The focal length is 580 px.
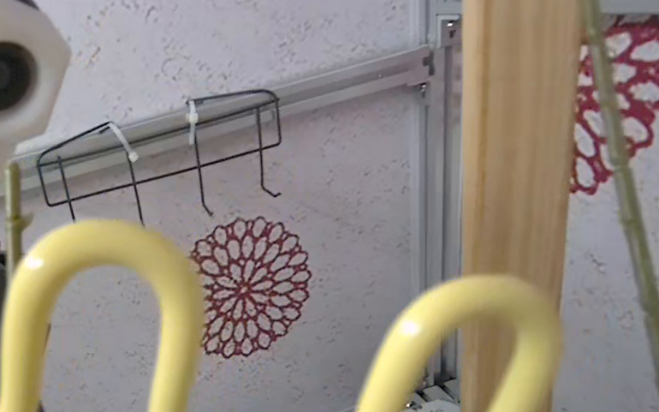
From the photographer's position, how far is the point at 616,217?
59.1 centimetres

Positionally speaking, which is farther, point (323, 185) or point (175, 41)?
point (323, 185)

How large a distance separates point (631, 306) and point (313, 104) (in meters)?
0.318

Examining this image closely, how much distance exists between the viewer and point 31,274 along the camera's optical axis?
2.24 inches

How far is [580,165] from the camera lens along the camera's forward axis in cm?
61.2

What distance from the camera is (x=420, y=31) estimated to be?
68.8 cm

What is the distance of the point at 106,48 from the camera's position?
539mm

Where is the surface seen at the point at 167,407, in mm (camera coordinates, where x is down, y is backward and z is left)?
(23, -68, 20)

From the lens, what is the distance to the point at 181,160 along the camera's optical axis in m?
0.588

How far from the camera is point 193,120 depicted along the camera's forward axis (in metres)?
0.567

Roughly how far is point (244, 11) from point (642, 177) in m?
0.357

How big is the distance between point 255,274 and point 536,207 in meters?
0.385

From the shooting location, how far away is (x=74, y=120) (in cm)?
53.8

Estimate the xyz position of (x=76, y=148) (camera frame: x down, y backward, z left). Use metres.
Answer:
(-0.056, -0.521, 0.240)

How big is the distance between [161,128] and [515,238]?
1.105ft

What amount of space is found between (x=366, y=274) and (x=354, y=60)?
0.780 ft

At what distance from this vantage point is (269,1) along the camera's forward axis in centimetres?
60.9

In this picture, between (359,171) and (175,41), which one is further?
(359,171)

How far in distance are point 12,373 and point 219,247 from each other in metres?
0.599

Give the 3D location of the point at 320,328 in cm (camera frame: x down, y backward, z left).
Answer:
(14.4, -75.0, 1.6)
